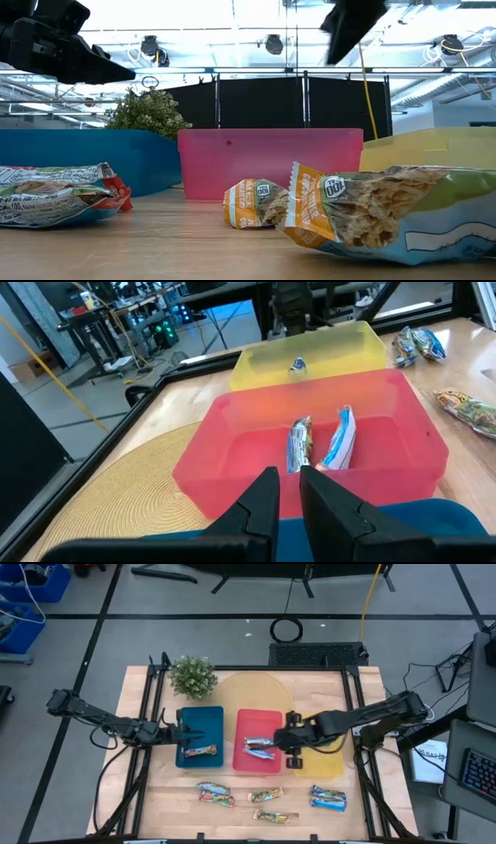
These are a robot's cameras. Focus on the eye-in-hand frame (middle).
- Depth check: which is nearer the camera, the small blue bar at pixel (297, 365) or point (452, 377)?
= point (452, 377)
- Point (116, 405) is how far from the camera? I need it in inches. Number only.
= 140.3
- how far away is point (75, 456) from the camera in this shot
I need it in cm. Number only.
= 271.5
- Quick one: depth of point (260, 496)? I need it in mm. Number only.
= 78
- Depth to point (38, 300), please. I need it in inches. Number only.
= 182.1
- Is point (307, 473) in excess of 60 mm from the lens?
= yep
